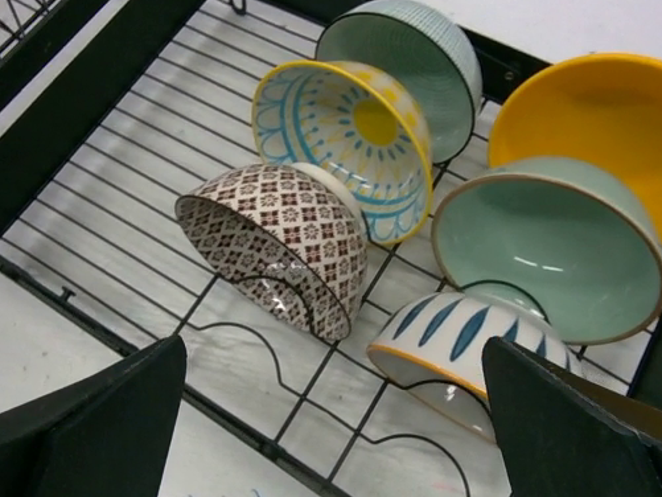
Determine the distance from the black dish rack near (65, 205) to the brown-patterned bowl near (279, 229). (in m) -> about 0.236 m
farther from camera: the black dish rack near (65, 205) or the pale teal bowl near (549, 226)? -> the black dish rack
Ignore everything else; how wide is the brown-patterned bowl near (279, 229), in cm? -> about 9.1 cm
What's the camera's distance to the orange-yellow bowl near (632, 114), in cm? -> about 28.1 cm
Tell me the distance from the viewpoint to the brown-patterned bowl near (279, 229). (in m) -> about 0.232 m
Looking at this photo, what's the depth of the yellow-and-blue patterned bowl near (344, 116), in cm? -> about 33.3 cm
